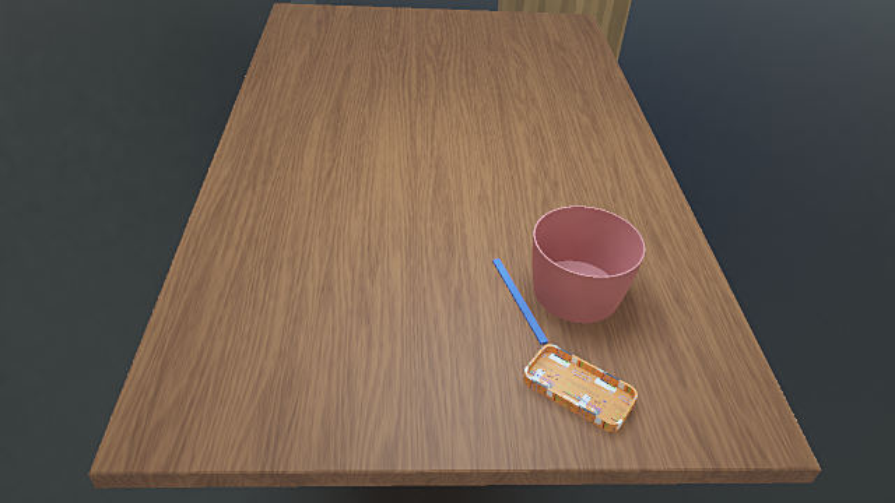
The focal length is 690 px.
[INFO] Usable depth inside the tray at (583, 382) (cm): 1.2 cm
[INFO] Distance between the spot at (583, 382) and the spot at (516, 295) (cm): 15.9 cm
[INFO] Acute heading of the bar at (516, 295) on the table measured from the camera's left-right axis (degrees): 71°
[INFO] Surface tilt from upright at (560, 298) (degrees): 9°
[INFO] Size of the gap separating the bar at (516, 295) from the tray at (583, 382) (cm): 1.3 cm
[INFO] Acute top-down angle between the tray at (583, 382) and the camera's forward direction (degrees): 57°
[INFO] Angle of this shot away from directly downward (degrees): 49°
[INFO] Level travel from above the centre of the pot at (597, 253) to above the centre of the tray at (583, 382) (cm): 16.9 cm
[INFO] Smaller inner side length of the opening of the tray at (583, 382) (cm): 6.0 cm
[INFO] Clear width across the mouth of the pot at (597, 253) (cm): 13.9 cm
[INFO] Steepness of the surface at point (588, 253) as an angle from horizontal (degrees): 79°
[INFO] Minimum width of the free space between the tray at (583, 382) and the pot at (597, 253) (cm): 5.8 cm
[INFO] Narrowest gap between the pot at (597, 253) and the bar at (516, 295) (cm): 1.9 cm
